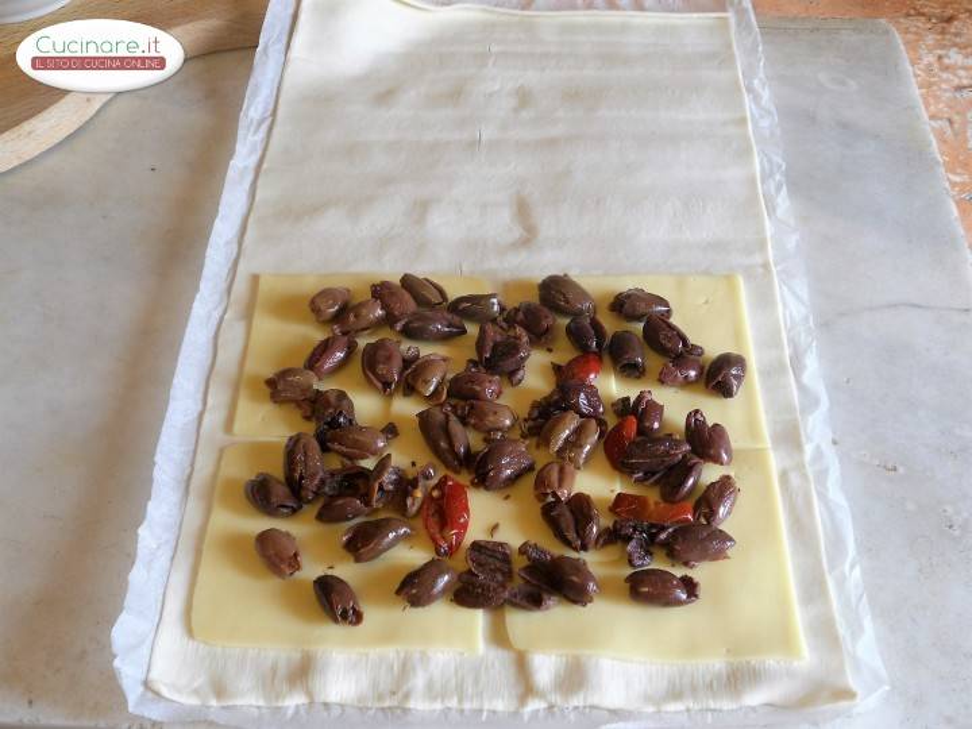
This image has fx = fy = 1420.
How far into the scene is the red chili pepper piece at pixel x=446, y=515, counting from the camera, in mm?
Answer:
About 507 mm
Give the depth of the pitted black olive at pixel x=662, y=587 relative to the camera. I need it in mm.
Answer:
About 490 mm
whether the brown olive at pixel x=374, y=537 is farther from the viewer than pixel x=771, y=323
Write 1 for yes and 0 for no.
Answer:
0
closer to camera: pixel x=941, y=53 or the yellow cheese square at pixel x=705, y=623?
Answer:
The yellow cheese square at pixel x=705, y=623
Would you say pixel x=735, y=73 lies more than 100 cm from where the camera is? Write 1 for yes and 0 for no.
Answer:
0
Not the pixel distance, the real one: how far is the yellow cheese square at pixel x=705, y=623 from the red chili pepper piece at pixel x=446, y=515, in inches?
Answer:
About 3.9 in
